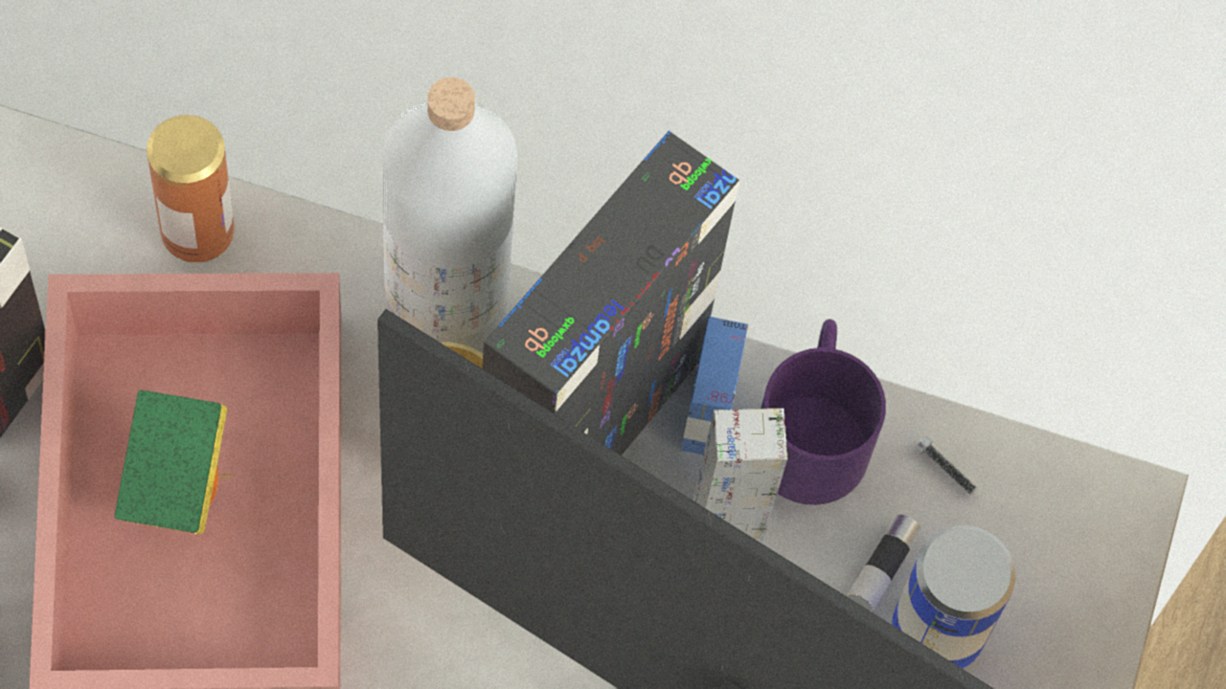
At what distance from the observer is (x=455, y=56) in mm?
3036

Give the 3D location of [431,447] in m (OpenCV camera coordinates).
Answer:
(-0.106, 0.060, 1.791)

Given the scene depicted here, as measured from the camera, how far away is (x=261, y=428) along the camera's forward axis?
7.083 feet

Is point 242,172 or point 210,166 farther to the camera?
point 242,172

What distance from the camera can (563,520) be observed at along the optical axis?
69.29 inches

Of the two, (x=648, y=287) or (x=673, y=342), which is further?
(x=673, y=342)

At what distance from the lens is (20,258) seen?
6.577 feet

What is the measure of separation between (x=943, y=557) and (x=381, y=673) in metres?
0.392

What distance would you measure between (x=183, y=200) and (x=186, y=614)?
28.5 cm

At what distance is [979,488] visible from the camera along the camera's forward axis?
217.6cm

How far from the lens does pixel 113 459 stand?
7.029ft

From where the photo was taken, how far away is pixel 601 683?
210.0 cm

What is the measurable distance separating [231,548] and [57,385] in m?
0.164

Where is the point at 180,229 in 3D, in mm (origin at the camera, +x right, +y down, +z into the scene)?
(-304, -81, 2159)

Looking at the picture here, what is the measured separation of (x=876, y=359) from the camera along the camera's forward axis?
292.8 centimetres

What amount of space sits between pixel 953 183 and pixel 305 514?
1.070m

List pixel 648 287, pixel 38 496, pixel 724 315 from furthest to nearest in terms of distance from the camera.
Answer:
1. pixel 724 315
2. pixel 38 496
3. pixel 648 287
